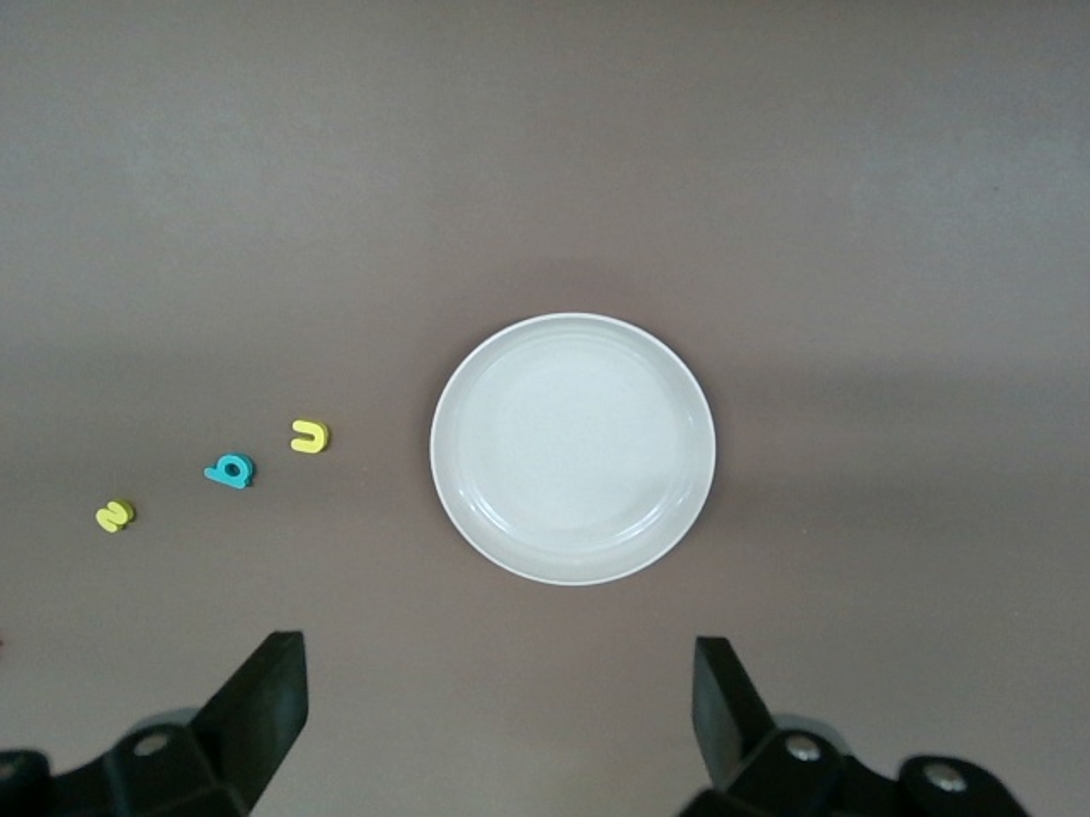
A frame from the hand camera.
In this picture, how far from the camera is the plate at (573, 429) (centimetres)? Approximately 47.6 centimetres.
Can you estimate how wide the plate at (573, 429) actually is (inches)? 7.8 inches, roughly.
